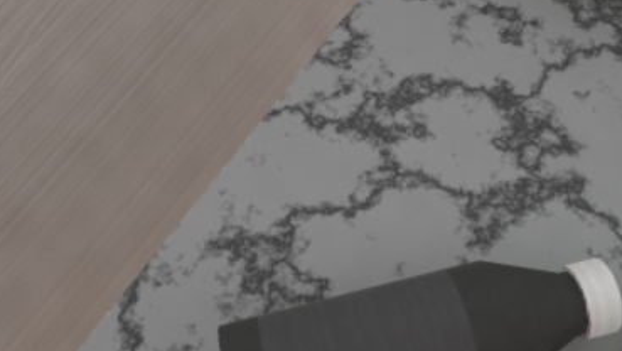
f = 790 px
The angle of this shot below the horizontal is 60 degrees.
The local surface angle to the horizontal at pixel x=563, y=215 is 0 degrees.
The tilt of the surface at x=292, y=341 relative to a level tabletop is 11 degrees.
